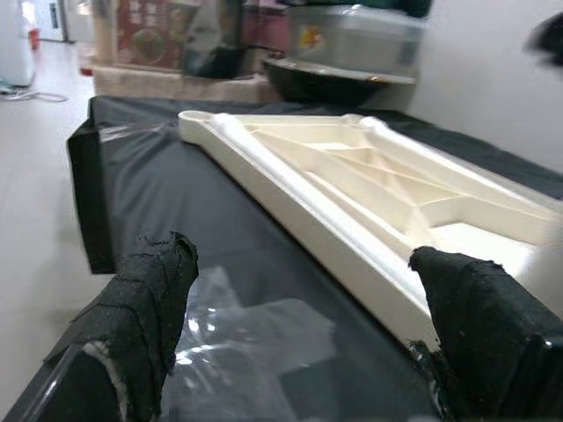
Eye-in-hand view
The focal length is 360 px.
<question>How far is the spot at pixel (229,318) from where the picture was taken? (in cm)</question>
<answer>The spot at pixel (229,318) sits about 23.3 centimetres away.</answer>
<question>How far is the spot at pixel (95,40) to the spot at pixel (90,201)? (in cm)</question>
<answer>Around 48.3 centimetres, point to point.</answer>
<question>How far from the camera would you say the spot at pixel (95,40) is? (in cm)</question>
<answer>That's 99.2 centimetres.</answer>
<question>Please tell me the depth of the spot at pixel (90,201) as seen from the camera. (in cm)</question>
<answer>Maybe 83.5 centimetres.</answer>
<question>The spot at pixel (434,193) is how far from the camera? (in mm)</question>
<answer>Roughly 435 millimetres.</answer>
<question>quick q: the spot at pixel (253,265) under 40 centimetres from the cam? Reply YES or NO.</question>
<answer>YES</answer>
